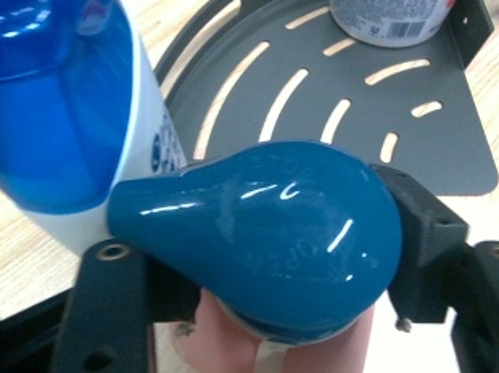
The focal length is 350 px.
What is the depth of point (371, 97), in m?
0.252
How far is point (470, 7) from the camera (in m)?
0.248
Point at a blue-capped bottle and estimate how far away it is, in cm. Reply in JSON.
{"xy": [36, 87], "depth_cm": 5.6}
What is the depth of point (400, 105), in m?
0.248
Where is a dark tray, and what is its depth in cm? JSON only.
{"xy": [440, 151], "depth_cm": 23.1}
